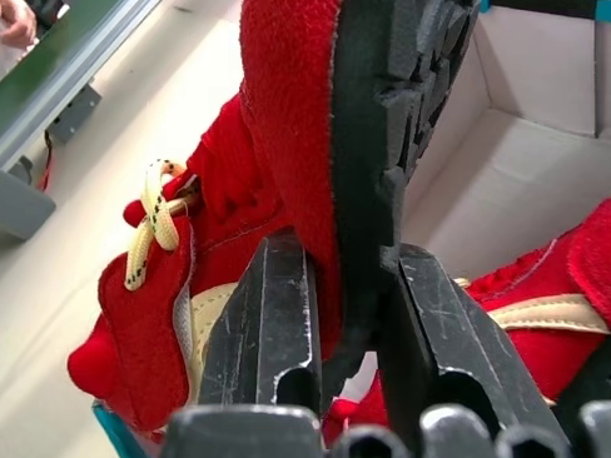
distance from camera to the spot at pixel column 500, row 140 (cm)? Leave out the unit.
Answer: 24.9
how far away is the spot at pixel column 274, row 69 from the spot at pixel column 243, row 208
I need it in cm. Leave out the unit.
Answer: 5.7
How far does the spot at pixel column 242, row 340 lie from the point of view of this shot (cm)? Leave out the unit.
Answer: 6.6
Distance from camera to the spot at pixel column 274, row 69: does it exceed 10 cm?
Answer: No
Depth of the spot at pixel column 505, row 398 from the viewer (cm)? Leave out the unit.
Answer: 6.0
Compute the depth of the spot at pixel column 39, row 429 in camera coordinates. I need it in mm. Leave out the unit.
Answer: 317
